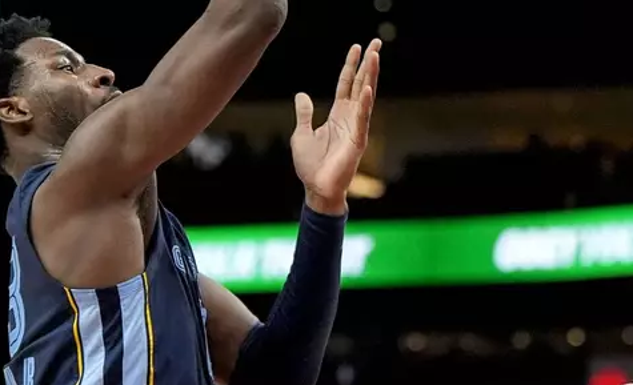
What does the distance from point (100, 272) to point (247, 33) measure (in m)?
0.51

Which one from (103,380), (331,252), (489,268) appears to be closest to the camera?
(103,380)

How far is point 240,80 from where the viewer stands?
4924 mm

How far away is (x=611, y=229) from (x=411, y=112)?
3.62 meters

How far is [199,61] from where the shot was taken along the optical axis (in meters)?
4.81

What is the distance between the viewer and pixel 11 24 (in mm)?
6084

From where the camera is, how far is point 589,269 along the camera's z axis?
2408cm

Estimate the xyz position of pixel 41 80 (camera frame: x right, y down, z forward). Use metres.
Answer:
(-0.58, -0.24, 5.73)

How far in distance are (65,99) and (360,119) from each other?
2.02 ft

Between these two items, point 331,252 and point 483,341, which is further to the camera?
point 483,341

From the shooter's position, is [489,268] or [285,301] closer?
[285,301]

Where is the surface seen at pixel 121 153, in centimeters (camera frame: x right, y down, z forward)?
(-34, -7, 481)

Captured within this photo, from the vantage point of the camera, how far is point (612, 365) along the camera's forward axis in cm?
2508

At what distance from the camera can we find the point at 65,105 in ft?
18.6

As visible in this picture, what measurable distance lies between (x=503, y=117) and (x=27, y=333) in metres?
21.1

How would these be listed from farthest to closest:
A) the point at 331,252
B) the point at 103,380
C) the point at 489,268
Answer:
1. the point at 489,268
2. the point at 331,252
3. the point at 103,380

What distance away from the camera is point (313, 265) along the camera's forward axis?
226 inches

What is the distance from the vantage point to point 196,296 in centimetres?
543

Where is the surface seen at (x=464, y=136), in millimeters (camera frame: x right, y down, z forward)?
(1427, -540, 26202)

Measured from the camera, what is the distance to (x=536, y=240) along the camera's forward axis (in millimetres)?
24367

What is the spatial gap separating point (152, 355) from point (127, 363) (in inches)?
2.2

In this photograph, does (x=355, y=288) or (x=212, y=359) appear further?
(x=355, y=288)

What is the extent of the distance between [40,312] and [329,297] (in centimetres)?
90
